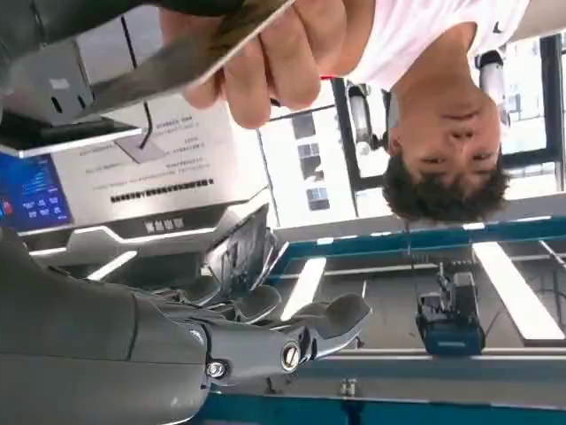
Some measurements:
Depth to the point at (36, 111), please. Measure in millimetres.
Around 1007 millimetres
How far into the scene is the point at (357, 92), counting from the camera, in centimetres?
Around 195.7 centimetres
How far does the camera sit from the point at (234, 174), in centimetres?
Around 538.0 centimetres
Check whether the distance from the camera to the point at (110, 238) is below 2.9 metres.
No
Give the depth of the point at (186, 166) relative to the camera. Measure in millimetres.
Around 5277 millimetres
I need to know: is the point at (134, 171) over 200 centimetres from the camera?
Yes
